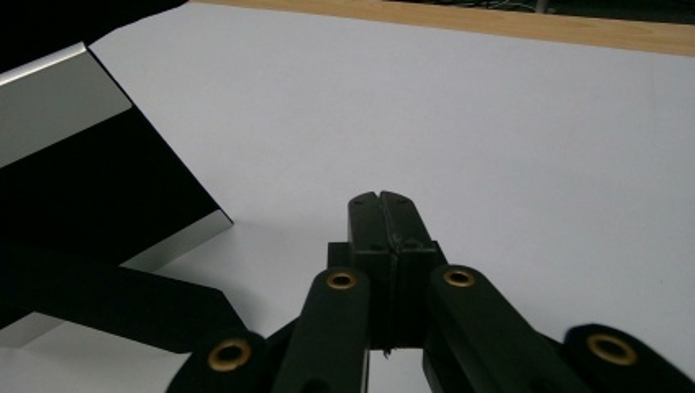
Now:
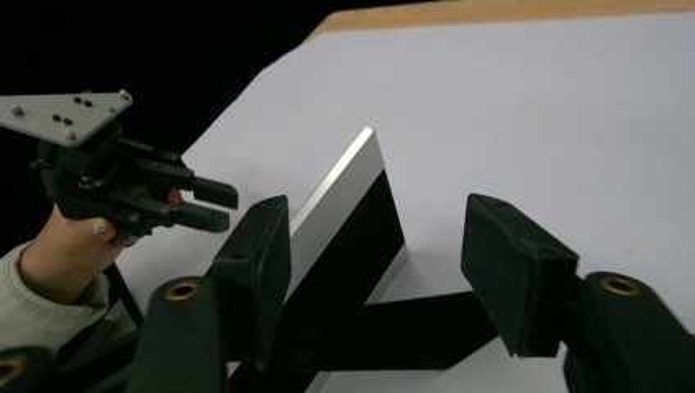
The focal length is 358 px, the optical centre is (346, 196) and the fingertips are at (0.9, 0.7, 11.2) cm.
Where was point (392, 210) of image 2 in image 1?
[178, 164]
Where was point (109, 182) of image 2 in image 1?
out of view
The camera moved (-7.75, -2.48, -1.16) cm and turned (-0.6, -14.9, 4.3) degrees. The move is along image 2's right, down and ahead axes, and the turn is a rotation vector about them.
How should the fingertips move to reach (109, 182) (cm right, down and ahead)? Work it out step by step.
In image 1: out of view, so can't triangulate
Depth by eye: about 27.9 cm
Right of the camera: about -18.8 cm
Down from the camera: about -1.1 cm
From the fingertips = (right, down, depth) - fingertips = (-18.8, -1.1, 27.9) - (0.9, 0.7, 11.2) = (-19.7, -1.8, 16.7) cm
Between the fingers? no
